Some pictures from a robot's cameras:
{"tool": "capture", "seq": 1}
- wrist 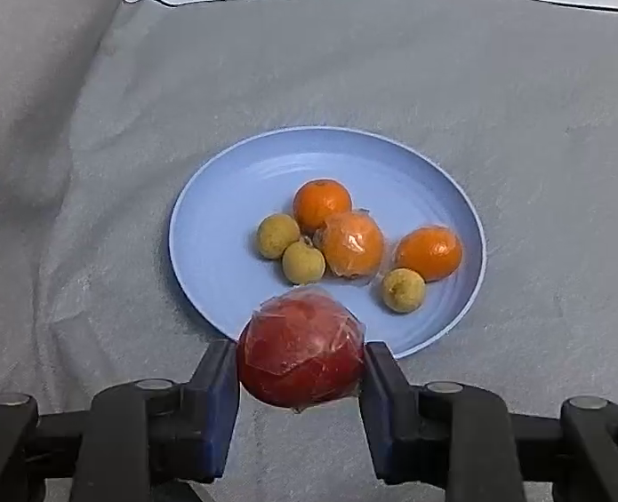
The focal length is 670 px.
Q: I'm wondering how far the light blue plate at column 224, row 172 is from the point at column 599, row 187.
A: Approximately 28.6 centimetres.
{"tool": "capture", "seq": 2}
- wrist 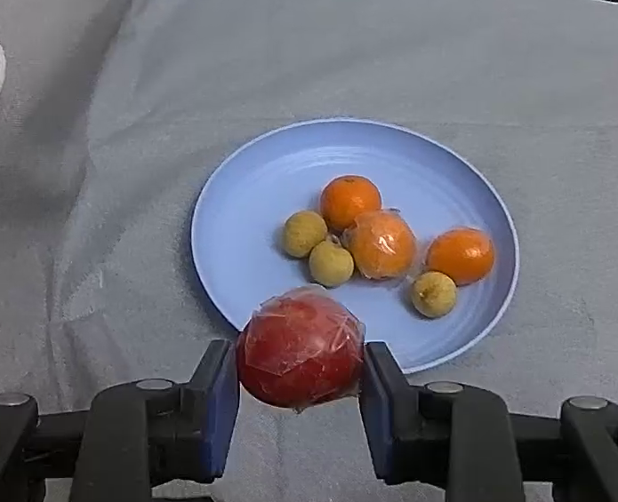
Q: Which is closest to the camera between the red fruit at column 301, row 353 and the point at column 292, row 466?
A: The red fruit at column 301, row 353.
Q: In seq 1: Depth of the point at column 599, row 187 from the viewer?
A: Approximately 47.9 centimetres.
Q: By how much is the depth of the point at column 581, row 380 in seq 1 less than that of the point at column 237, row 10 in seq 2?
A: 21.1 centimetres.
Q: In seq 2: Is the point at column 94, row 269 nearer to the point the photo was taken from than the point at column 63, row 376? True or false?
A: False.
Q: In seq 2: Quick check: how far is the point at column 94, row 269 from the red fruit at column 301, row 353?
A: Approximately 27.8 centimetres.
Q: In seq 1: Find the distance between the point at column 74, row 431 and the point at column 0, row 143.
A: Approximately 27.5 centimetres.
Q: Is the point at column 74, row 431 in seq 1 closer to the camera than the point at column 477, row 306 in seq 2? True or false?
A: True.
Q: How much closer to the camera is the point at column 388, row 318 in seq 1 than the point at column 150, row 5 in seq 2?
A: 18.3 centimetres.
